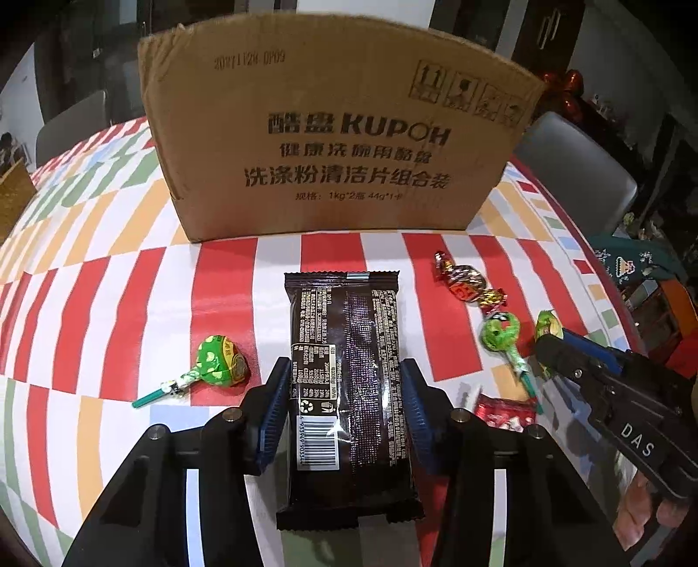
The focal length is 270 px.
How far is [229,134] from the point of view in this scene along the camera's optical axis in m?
0.112

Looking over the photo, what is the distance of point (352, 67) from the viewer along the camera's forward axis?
92mm

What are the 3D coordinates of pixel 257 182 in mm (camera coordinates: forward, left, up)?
(145, 53, 69)

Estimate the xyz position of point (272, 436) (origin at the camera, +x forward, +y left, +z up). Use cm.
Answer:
(8.3, 2.6, -4.9)

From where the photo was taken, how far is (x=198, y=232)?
0.553 ft

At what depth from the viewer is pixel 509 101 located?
0.107 meters

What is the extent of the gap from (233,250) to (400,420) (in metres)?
0.153

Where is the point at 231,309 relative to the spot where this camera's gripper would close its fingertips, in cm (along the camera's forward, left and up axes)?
(2.3, 6.9, 2.7)

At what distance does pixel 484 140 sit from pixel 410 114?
0.057m

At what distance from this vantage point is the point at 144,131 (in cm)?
30.8

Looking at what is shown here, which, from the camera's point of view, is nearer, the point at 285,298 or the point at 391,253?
the point at 285,298

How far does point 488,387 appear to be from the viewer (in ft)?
0.475

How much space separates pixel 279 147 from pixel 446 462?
160 millimetres

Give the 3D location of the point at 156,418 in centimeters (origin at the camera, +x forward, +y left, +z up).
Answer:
(11.0, 10.4, -6.7)

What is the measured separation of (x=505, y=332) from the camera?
0.474 feet

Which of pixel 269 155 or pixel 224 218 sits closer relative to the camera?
pixel 269 155

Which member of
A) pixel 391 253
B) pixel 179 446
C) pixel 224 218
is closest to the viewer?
pixel 179 446

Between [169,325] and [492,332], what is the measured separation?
0.202 m

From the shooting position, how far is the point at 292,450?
0.096 metres

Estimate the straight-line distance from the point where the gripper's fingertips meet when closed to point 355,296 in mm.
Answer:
36

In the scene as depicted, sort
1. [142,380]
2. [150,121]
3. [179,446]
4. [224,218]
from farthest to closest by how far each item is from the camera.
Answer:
[224,218], [142,380], [150,121], [179,446]

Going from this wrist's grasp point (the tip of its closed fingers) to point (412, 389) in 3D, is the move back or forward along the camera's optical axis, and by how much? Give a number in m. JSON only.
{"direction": "back", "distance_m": 0.031}

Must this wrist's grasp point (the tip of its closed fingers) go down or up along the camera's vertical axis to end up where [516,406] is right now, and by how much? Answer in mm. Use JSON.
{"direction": "down", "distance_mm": 27}

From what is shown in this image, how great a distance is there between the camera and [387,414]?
0.108 metres

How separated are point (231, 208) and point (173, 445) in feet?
0.471

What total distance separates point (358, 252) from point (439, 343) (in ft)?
0.275

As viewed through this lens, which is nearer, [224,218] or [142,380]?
[142,380]
